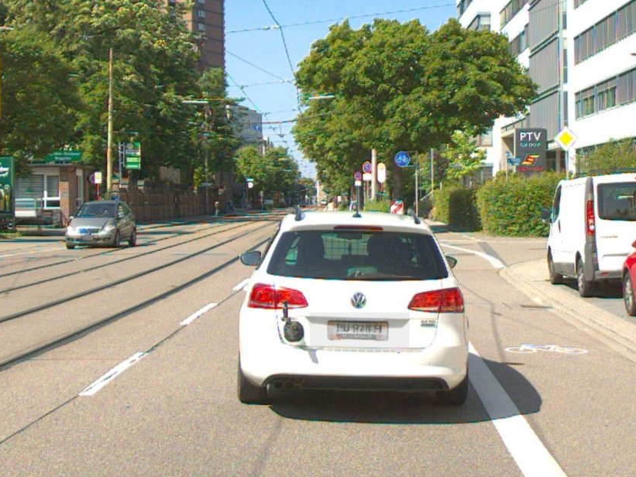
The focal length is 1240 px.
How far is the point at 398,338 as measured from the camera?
832cm

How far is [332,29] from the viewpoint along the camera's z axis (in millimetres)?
55277

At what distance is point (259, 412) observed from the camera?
29.1 feet

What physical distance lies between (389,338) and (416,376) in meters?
0.34

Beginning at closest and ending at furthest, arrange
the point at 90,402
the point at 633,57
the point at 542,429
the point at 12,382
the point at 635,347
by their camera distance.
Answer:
the point at 542,429, the point at 90,402, the point at 12,382, the point at 635,347, the point at 633,57

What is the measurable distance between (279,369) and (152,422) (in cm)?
105

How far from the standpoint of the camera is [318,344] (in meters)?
8.27

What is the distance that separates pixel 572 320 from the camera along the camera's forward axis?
16.5 meters

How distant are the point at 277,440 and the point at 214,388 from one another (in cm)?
226

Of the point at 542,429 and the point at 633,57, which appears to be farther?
the point at 633,57

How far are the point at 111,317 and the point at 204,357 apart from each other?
440 centimetres

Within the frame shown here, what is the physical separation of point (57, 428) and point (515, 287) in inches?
587

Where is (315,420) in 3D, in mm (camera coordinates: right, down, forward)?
(-14, 1204, 8638)

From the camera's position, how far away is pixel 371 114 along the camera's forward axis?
173 ft

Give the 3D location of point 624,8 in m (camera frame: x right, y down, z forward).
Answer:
(14.87, -10.57, 59.07)

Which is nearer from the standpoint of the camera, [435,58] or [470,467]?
[470,467]

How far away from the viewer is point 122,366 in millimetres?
11367

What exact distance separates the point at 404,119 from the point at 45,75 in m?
17.6

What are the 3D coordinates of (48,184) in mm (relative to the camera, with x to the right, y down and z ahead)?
(-15210, -2905, 70382)

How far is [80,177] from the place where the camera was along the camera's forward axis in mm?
74696

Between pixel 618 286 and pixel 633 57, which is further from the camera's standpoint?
pixel 633 57

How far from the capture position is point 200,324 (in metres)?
15.3

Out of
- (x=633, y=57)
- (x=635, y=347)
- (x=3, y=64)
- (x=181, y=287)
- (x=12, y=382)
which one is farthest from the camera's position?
(x=633, y=57)
